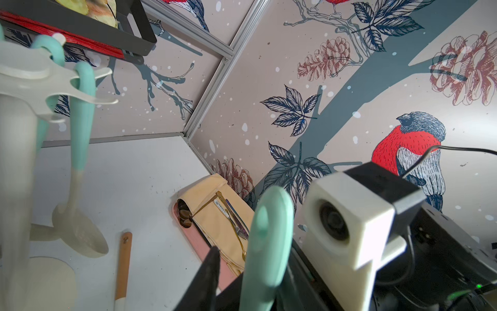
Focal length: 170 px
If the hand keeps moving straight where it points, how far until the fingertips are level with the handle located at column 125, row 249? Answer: about 197mm
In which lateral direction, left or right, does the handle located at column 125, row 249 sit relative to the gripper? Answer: left
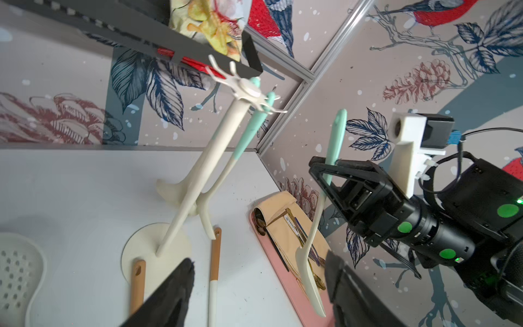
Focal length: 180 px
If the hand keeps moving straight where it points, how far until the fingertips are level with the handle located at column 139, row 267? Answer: about 169mm
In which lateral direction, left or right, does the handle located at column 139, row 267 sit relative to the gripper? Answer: left
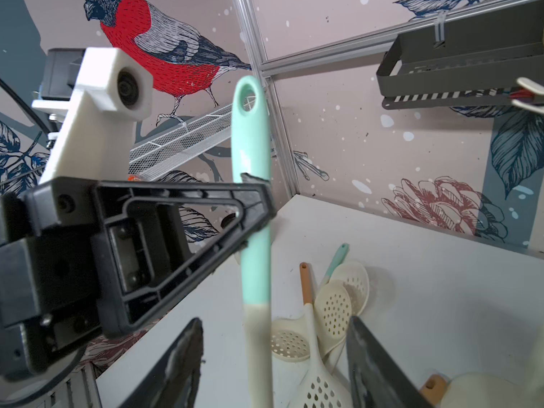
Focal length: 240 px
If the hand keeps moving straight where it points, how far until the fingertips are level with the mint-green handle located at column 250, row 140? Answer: about 58mm
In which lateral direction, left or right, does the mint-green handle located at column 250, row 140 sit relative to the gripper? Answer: left
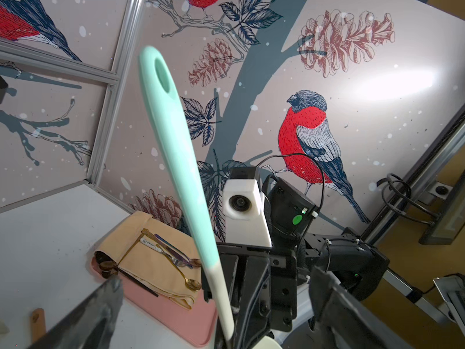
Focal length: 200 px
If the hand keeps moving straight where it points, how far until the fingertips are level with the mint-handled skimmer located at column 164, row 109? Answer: about 25mm
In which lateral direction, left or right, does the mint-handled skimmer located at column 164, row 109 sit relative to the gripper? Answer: left
